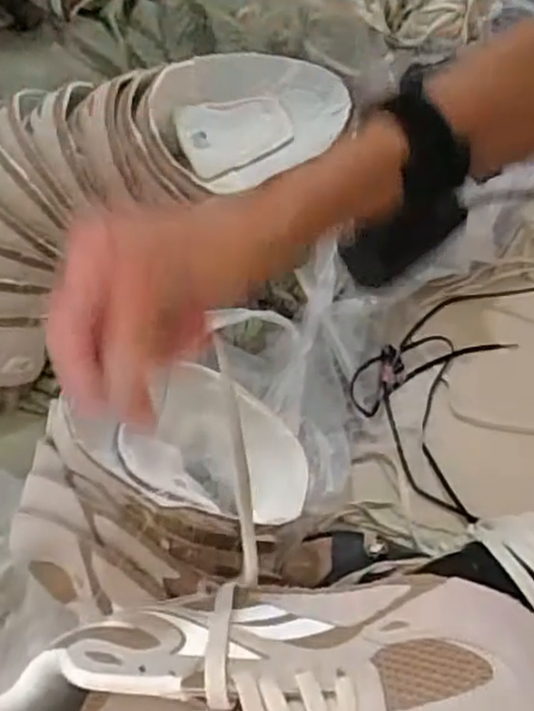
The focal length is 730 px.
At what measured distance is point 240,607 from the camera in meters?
0.366

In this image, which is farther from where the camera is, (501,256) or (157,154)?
(501,256)

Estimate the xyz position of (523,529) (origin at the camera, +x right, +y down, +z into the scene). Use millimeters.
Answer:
(135, 91, 372)

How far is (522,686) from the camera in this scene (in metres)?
0.283

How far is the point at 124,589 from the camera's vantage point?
57.2 centimetres

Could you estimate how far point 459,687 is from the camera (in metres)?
0.289

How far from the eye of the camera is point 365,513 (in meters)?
0.731

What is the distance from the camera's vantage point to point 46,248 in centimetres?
72.1

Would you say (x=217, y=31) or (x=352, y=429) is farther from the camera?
(x=217, y=31)

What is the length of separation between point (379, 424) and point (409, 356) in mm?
91

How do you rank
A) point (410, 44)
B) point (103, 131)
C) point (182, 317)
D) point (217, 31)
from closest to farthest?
point (182, 317), point (103, 131), point (410, 44), point (217, 31)

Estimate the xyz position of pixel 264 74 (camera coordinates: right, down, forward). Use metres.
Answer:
(-0.001, -0.317, 0.813)

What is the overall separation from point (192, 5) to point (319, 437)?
545 millimetres

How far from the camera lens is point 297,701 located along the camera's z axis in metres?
0.303

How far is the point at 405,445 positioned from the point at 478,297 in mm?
204

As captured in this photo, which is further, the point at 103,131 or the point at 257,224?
the point at 103,131

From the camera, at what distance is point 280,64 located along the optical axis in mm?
809

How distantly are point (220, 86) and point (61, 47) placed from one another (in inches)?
7.99

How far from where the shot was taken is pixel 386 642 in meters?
0.314

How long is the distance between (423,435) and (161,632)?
0.481m

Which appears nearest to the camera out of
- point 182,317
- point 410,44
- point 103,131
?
point 182,317

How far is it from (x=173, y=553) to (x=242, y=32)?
613 mm

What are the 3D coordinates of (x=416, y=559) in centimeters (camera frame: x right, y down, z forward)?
(13.6, 18.4, 65.0)
